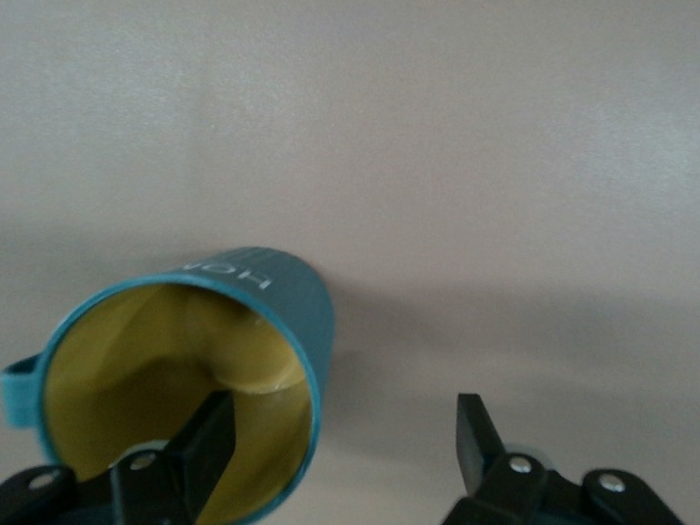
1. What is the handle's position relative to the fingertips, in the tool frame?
left by 99 mm; up by 22 mm; back by 24 mm
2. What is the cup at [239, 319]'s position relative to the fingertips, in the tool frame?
left by 57 mm; up by 16 mm; forward by 61 mm
